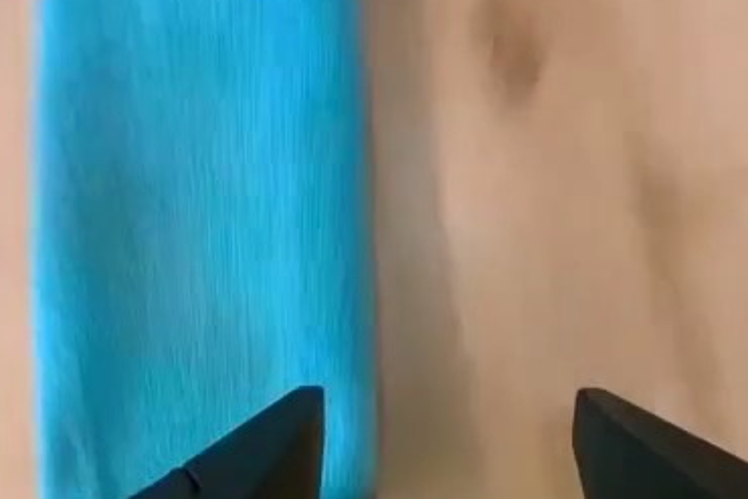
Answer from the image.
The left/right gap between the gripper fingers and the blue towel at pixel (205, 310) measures 6.7 centimetres left.
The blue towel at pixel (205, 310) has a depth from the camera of 18.9 centimetres.
